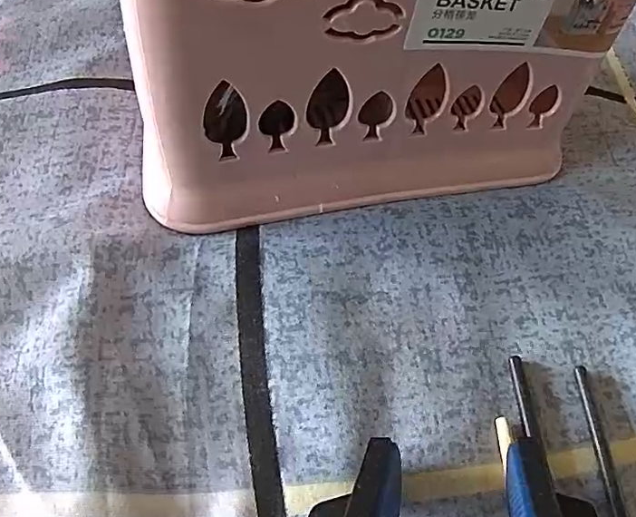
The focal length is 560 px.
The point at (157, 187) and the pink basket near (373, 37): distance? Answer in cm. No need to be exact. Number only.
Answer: 8
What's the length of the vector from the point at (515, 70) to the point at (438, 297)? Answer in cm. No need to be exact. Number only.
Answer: 7
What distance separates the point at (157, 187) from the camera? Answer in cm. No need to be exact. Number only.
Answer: 17
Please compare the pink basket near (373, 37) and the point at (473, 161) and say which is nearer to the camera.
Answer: pink basket near (373, 37)
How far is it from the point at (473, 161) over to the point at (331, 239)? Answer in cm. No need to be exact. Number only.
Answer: 5
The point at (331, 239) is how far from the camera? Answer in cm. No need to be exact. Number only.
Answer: 16
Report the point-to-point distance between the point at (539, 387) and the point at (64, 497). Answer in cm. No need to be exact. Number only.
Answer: 13
